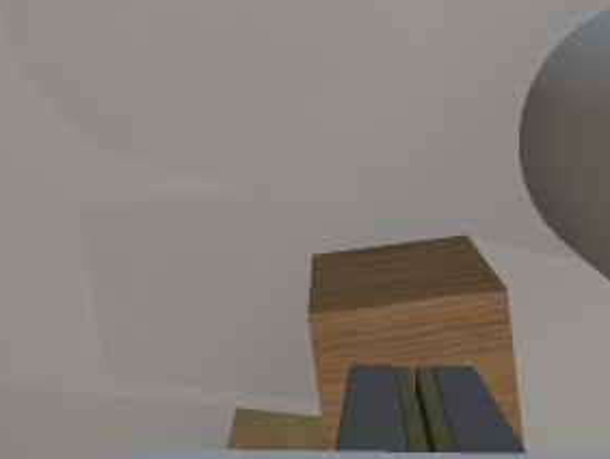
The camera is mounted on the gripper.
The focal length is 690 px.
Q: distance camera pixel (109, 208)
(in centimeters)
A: 21.2 centimeters
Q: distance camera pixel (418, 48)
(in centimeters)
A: 19.6 centimeters
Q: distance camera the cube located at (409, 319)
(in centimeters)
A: 16.7 centimeters
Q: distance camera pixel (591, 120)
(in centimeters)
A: 14.8 centimeters
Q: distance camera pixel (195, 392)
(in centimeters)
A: 22.6 centimeters
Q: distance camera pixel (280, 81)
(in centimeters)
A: 20.0 centimeters
